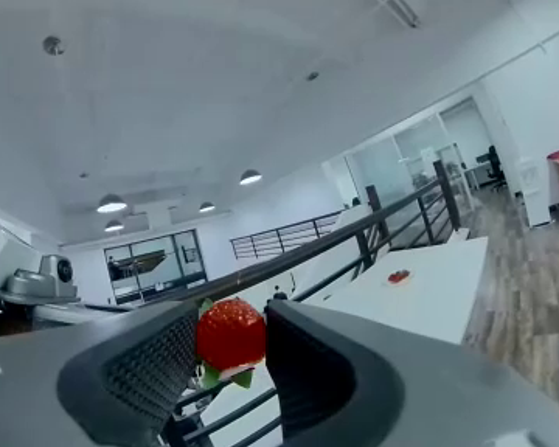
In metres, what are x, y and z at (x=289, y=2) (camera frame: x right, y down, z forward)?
(0.245, -2.723, 2.171)

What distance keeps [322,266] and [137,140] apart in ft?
12.810

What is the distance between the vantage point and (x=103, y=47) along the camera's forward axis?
1734 mm

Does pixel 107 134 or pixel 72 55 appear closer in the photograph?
pixel 72 55

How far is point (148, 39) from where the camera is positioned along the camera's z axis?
1958 millimetres

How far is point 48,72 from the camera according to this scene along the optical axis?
155.7 cm

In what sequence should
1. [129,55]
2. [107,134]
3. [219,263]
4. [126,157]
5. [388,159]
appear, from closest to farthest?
[129,55] → [107,134] → [126,157] → [388,159] → [219,263]

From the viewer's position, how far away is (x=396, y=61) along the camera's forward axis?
339.5 cm

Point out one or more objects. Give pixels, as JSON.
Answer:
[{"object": "red strawberry", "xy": [230, 336]}]

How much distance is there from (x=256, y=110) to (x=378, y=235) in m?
3.518

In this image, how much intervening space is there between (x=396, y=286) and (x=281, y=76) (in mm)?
3958

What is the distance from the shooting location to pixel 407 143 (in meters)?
5.474

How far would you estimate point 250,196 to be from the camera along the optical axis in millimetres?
6804

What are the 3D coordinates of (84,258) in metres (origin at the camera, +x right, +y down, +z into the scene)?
(-5.295, 1.164, 5.144)

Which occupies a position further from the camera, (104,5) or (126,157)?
(126,157)

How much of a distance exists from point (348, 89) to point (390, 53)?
1.057 m

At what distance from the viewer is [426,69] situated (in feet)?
10.255

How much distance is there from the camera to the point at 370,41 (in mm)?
3354
